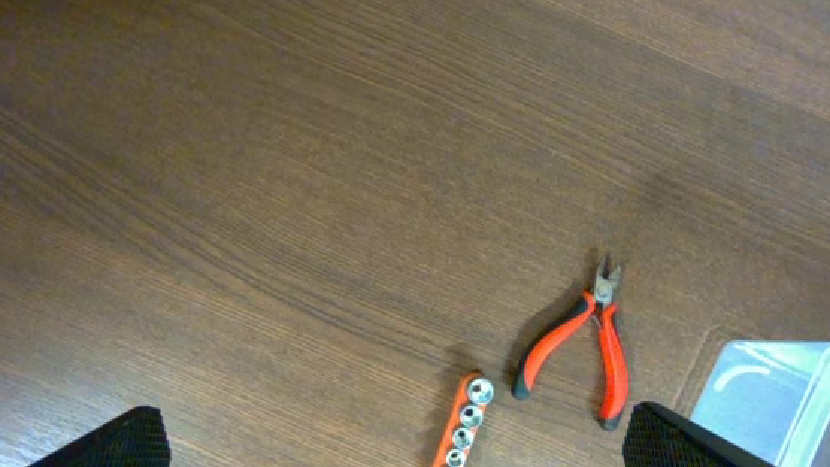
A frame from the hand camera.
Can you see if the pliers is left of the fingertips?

Nope.

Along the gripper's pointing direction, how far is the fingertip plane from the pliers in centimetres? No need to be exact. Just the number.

20

